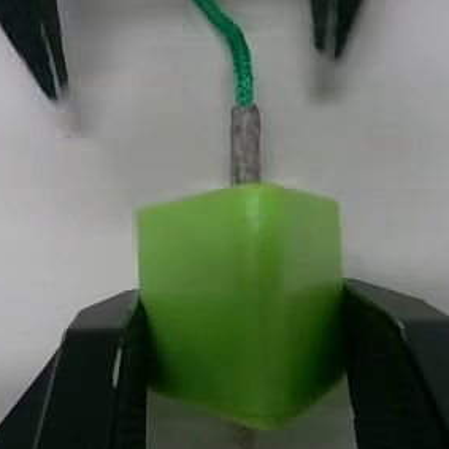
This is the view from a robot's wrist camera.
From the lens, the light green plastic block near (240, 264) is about 7.9 centimetres away.
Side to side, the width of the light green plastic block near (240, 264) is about 2.8 centimetres.
